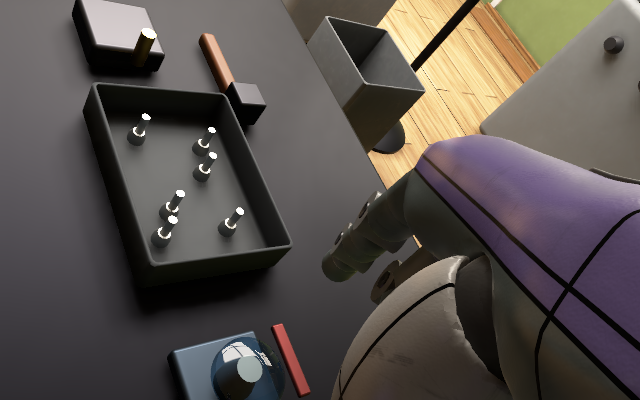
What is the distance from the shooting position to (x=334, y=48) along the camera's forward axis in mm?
2003

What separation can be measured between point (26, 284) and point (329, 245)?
1.513ft

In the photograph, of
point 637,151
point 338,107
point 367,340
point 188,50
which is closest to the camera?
point 367,340

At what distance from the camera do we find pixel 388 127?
88.13 inches

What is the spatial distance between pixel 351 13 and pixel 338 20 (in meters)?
0.755

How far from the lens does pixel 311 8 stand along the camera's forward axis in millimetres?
2633

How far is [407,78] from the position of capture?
2.187 meters

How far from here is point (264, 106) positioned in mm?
953

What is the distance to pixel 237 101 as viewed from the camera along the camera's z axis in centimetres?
92.9

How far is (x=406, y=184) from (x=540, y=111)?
316.4 centimetres

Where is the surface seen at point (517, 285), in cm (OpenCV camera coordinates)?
(2.7, 1.2, 7.5)

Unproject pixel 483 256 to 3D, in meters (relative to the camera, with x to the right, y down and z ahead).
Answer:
(0.028, 0.010, 0.093)

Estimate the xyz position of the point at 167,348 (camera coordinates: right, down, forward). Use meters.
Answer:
(-0.185, 0.180, 0.666)

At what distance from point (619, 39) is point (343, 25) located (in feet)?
4.893

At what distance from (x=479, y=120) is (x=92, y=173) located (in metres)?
3.052

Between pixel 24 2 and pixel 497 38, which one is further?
pixel 497 38

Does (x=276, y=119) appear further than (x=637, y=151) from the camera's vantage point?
No

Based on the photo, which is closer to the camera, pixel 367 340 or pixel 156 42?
pixel 367 340

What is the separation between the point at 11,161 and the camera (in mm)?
699

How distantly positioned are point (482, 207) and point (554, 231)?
0.022 metres

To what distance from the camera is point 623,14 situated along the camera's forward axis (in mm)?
2695

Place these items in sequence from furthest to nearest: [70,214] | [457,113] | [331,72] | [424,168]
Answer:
1. [457,113]
2. [331,72]
3. [70,214]
4. [424,168]

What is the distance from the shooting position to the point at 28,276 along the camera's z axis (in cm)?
62.7
